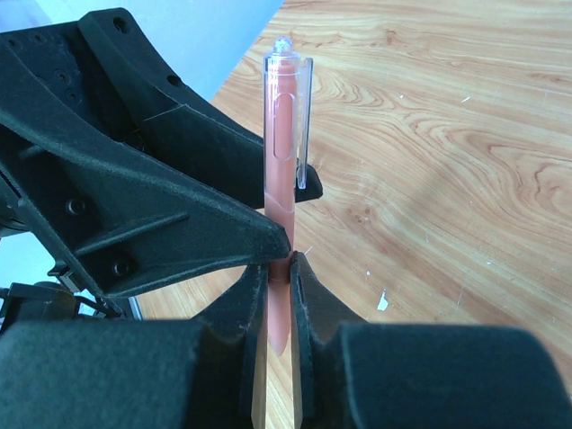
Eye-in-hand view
the spot at pixel (327, 243) depth (from camera) ... 33.0 cm
proximity winner the spot at pixel (40, 255) vs the spot at pixel (485, 231) ... the spot at pixel (485, 231)
deeper of the spot at pixel (285, 111) and the spot at pixel (468, 239) ... the spot at pixel (468, 239)
distance between the spot at pixel (285, 111) and the spot at pixel (349, 97) ... 31.4 cm
the spot at pixel (154, 117) vs the spot at pixel (349, 97) nearer ... the spot at pixel (154, 117)
Distance (the spot at pixel (40, 255), the spot at pixel (468, 239)) ... 70.3 cm
